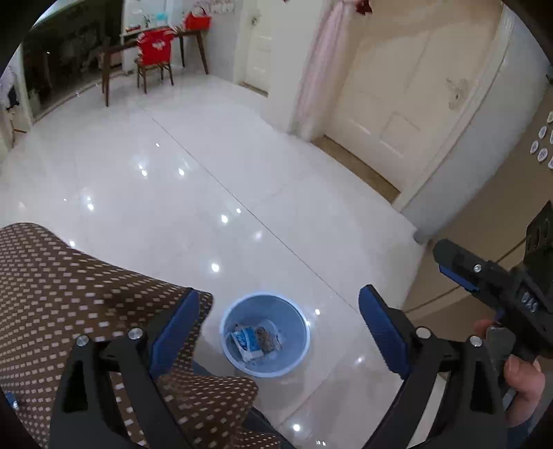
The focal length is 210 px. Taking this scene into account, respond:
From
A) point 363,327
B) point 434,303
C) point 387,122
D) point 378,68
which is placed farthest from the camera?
point 387,122

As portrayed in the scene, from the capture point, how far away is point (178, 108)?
160.7cm

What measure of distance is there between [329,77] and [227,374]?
1.737m

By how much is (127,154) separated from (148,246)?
0.831 meters

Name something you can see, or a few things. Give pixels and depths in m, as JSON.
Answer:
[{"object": "glossy tiled floor", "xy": [214, 193], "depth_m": 1.101}]

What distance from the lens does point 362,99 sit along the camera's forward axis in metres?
1.271

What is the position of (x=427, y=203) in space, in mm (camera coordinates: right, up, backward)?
(971, 184, -1133)

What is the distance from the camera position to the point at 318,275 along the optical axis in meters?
0.951

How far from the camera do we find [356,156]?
161.4 cm

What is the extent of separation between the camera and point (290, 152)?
1.437 m

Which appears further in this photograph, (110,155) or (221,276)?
(110,155)

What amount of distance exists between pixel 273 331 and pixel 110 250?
0.840 meters

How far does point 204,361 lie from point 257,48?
9.004ft

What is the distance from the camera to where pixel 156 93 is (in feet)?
5.860

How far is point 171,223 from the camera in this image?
0.948 metres

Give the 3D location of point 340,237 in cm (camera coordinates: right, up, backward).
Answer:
(33.2, -3.3, -109.8)

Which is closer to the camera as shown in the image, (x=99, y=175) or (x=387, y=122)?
(x=99, y=175)

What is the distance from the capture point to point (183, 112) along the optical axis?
5.138 feet
